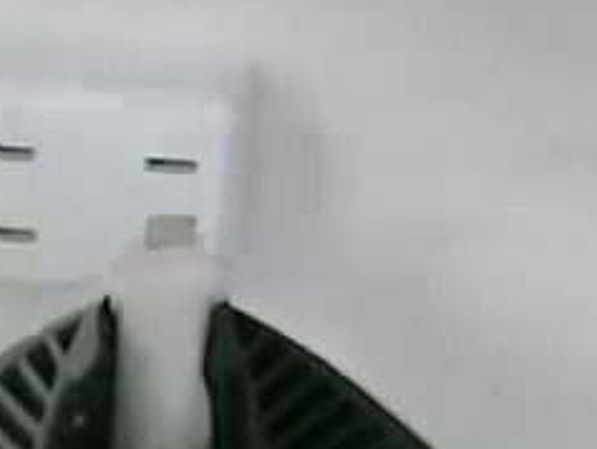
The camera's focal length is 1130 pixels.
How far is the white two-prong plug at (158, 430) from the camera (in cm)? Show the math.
Real span: about 1.0 cm
Edges: (114, 430), (210, 430)
Apparent span = 210 - 114 = 96 px
Distance = focal length * real span / apparent span = 1130 * 1.0 / 96 = 11.8 cm
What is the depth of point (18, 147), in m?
0.161
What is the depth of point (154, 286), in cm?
13.0
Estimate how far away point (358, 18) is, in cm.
16.7
